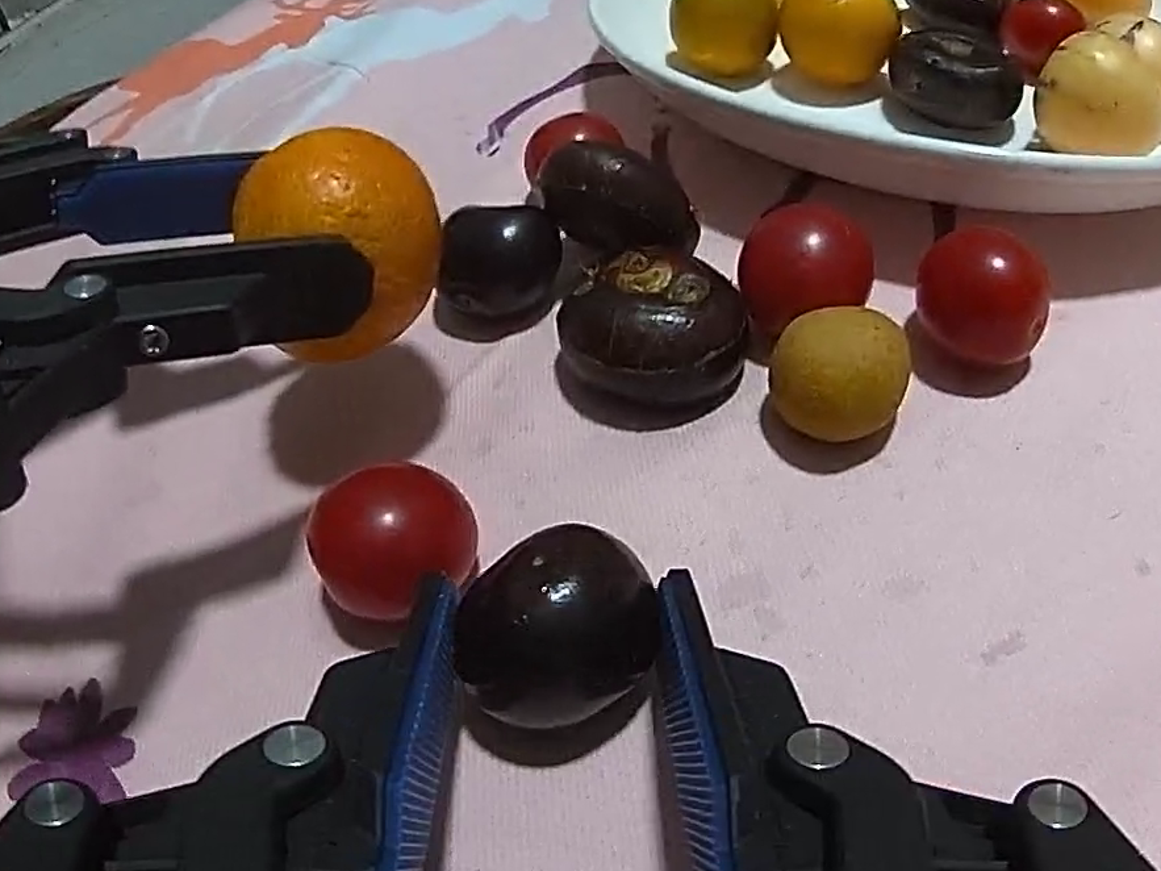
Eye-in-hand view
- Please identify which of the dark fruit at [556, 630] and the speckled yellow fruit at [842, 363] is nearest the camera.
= dark fruit
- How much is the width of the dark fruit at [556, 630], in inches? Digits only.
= 1.3
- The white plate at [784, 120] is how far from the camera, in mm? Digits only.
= 178
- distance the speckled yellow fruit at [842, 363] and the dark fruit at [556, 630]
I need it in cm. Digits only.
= 7.3
